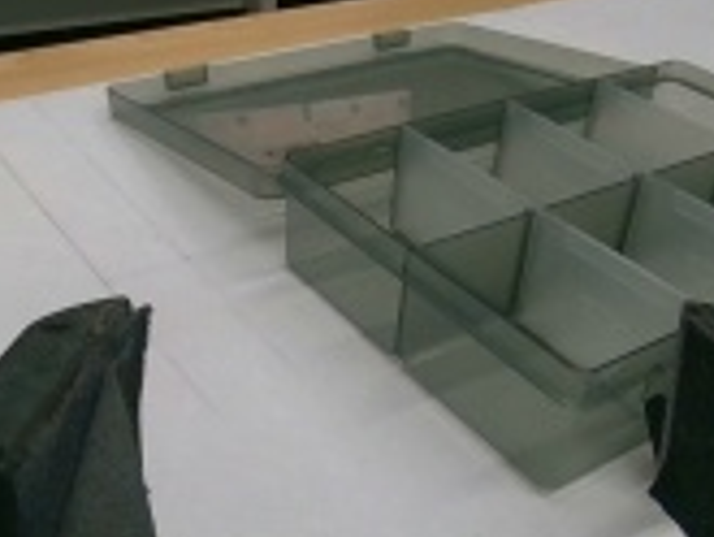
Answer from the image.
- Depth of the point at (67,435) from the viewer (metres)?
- Relative to the camera, the point at (67,435) sits at a depth of 0.077 metres.
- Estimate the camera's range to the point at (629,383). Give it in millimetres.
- Seen from the camera, the point at (629,383) lies at a depth of 227 millimetres.
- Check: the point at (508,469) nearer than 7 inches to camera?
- no
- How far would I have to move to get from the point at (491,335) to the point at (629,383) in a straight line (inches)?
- The distance from the point at (491,335) to the point at (629,383) is 1.4 inches.
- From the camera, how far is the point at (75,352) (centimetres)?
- Along the camera's viewing axis, the point at (75,352) is 8.6 centimetres out.
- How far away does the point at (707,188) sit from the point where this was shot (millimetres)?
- The distance from the camera to the point at (707,188) is 333 millimetres.
